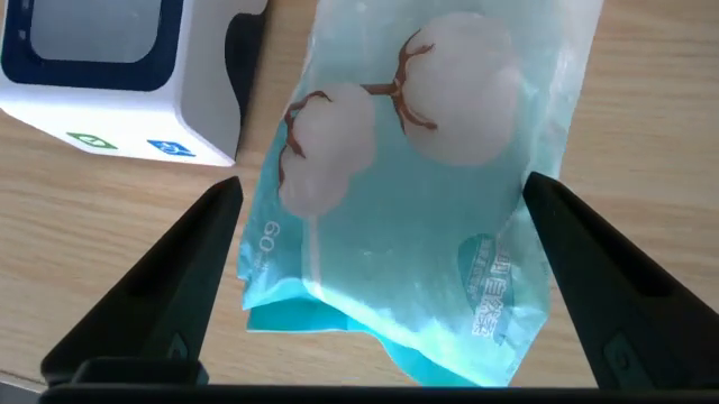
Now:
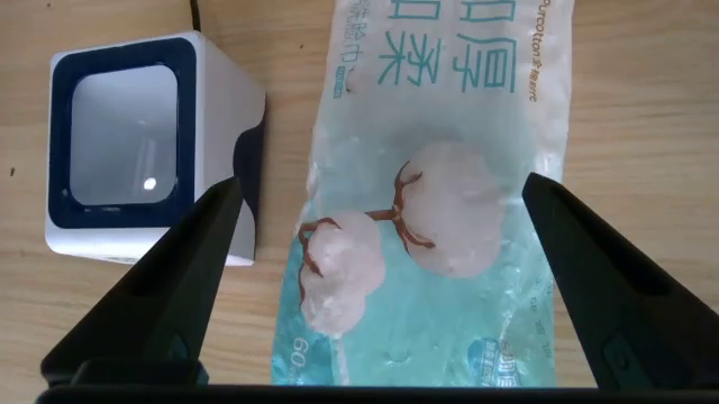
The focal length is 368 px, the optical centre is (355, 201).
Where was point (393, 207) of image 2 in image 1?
[394, 81]
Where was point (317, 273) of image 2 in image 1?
[299, 154]
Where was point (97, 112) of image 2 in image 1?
out of view
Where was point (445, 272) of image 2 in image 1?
[445, 157]
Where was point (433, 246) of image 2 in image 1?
[434, 127]
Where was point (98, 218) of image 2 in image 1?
[58, 74]
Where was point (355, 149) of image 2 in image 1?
[359, 16]
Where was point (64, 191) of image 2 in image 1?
[22, 33]
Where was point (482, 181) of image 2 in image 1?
[501, 60]
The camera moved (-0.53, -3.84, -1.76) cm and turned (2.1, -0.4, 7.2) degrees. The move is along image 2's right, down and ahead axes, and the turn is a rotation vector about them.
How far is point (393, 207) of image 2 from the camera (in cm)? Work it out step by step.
Match in image 1: (394, 81)
Lens distortion: small
Without the rotation = (394, 81) rotated by (-2.1, 0.4, -7.2) degrees = (382, 92)
Disparity in y = 92 - 207 = -115 px
Pixels from centre = 92 - 201 = -109 px
Depth = (focal length * move down - pixels from centre * move ahead) / disparity = (368 * (-3.84) - (-109) * (-1.76)) / (-115) = (-1413.12 - 191.84) / (-115) = -1604.96 / (-115) = 14.0 cm
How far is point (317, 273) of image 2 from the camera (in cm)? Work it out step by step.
Match in image 1: (299, 154)
Lens distortion: small
Without the rotation = (299, 154) rotated by (-2.1, 0.4, -7.2) degrees = (297, 175)
Disparity in y = 175 - 273 = -98 px
Pixels from centre = 175 - 201 = -26 px
Depth = (focal length * move down - pixels from centre * move ahead) / disparity = (368 * (-3.84) - (-26) * (-1.76)) / (-98) = (-1413.12 - 45.76) / (-98) = -1458.88 / (-98) = 14.9 cm
